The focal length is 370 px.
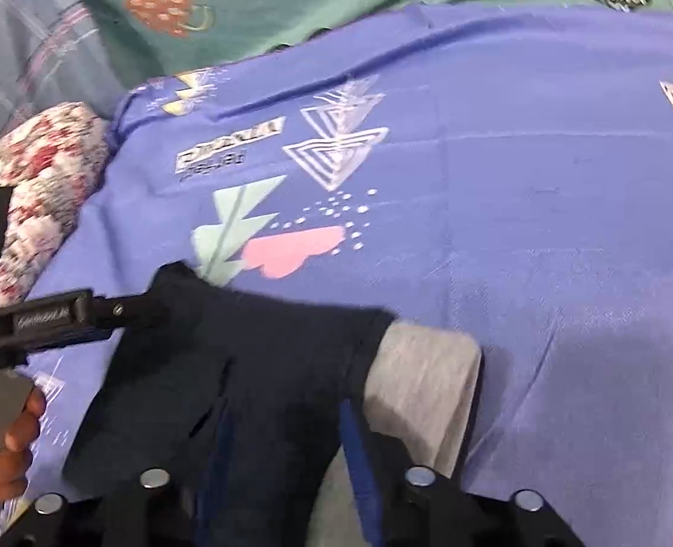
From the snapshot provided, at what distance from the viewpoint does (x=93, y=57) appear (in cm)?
51.0

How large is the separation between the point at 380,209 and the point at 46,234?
1.875 feet

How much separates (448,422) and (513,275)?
123 mm

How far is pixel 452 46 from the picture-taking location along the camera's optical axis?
37.2 cm

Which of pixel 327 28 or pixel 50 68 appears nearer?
pixel 327 28

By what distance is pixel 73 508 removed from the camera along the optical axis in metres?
0.055

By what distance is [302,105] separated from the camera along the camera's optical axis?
416 millimetres

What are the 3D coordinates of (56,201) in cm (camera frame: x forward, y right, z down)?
(51.5, -48.9, -14.5)

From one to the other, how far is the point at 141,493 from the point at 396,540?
0.054m

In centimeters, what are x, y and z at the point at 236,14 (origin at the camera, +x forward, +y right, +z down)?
(50.7, -15.2, -45.2)

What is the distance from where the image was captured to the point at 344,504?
11.8cm

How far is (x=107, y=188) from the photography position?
54.8 cm

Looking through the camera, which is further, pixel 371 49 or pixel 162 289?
pixel 371 49

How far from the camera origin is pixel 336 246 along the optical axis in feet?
0.920

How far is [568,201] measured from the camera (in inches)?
8.91

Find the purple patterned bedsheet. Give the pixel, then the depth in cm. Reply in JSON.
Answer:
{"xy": [536, 223], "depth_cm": 22.7}

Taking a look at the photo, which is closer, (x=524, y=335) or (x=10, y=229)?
(x=524, y=335)

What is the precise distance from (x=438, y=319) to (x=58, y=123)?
0.739 meters

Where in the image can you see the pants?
(271, 379)
